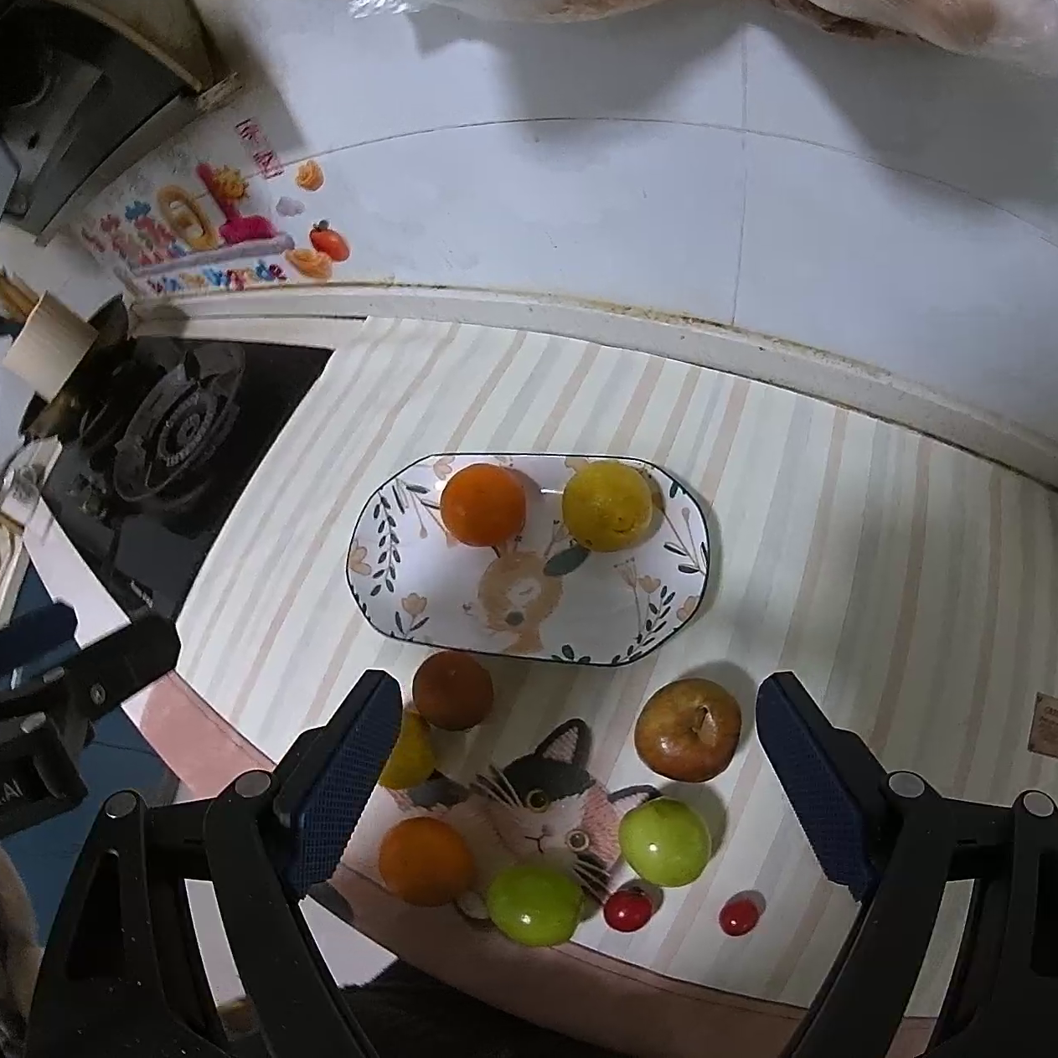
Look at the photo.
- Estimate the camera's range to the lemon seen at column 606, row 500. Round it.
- 13 inches
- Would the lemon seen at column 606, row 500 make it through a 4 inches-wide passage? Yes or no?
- yes
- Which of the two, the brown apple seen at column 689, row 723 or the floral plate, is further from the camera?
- the floral plate
